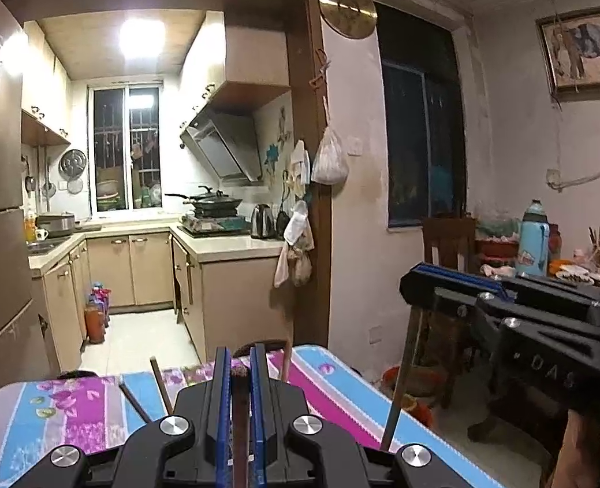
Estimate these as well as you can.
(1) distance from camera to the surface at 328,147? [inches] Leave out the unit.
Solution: 61.1
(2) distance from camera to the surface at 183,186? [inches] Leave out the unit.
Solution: 133.4
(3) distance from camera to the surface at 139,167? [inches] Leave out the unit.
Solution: 130.3
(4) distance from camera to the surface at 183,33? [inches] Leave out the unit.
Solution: 89.2
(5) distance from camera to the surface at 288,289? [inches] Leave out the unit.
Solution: 75.8
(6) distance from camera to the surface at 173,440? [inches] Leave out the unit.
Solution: 2.5
